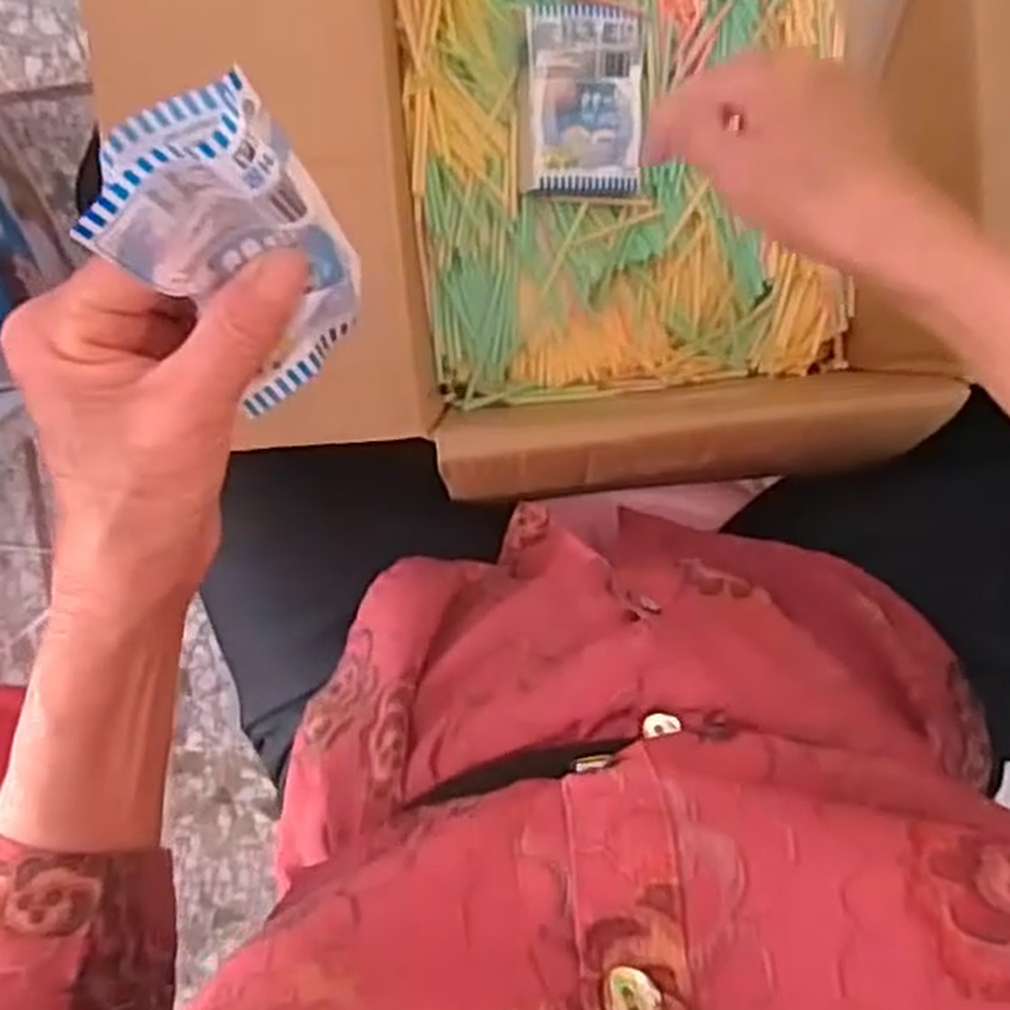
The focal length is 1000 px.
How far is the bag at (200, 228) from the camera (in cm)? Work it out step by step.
Endpoints: (131, 115), (306, 383)
Actual span ≈ 9.0 cm
Apparent span = √((306 - 131)² + (383 - 115)²) = 320 px
Depth = focal length · actual span / apparent span = 1000 · 9.0 / 320 = 28.1 cm
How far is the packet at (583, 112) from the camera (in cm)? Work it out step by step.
Endpoints: (583, 3), (583, 197)
Actual span ≈ 11.5 cm
Apparent span = 197 - 3 = 194 px
Depth = focal length · actual span / apparent span = 1000 · 11.5 / 194 = 59.3 cm
